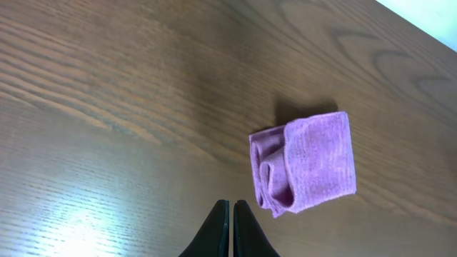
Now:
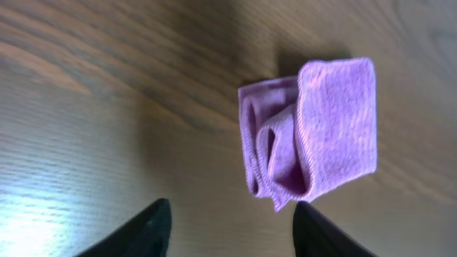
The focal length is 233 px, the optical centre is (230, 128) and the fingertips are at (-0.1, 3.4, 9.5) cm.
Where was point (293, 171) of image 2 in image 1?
[286, 191]
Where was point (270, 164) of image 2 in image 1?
[269, 186]
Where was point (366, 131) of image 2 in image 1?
[343, 163]
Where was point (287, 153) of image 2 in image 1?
[282, 179]
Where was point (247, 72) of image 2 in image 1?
[255, 124]
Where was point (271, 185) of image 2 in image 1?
[271, 200]
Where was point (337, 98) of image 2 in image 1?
[318, 140]
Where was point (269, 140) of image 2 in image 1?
[268, 170]
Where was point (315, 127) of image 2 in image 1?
[301, 161]
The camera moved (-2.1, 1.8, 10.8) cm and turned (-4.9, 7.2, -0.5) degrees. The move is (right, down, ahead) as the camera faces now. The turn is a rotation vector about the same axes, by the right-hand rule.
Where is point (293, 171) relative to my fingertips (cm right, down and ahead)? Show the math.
Match in image 1: (286, 191)
Lens distortion: small
Corrected for the turn = (286, 191) rotated by (4.9, -7.2, 0.5) degrees = (255, 169)
Parallax in x = 255 - 293 = -38 px
Pixels from centre = 255 - 230 = 25 px
Depth = (focal length * move right - pixels from centre * move ahead) / parallax = (233 * (-2.1) - 25 * 10.8) / (-38) = (-489.3 - 270) / (-38) = -759.3 / (-38) = 20.0 cm
Right of the camera = (x - centre x) * depth / focal length = (293 - 230) * 20.0 / 233 = 5.4 cm
Down from the camera = (y - centre y) * depth / focal length = (171 - 128) * 20.0 / 233 = 3.7 cm
From the fingertips = (right, down, depth) - fingertips = (5.4, 3.7, 20.0) - (-0.1, 3.4, 9.5) = (5.5, 0.3, 10.5) cm
Would closing now pinch that exact spot? no
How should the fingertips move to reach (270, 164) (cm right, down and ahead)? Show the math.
Match in image 1: (269, 186)
Lens distortion: small
Corrected for the turn = (269, 186) rotated by (4.9, -7.2, 0.5) degrees = (239, 165)
Parallax in x = 239 - 270 = -31 px
Pixels from centre = 239 - 230 = 9 px
Depth = (focal length * move right - pixels from centre * move ahead) / parallax = (233 * (-2.1) - 9 * 10.8) / (-31) = (-489.3 - 97.2) / (-31) = -586.5 / (-31) = 18.9 cm
Right of the camera = (x - centre x) * depth / focal length = (270 - 230) * 18.9 / 233 = 3.2 cm
Down from the camera = (y - centre y) * depth / focal length = (164 - 128) * 18.9 / 233 = 2.9 cm
From the fingertips = (right, down, depth) - fingertips = (3.2, 2.9, 18.9) - (-0.1, 3.4, 9.5) = (3.3, -0.5, 9.4) cm
Would closing now pinch that exact spot? no
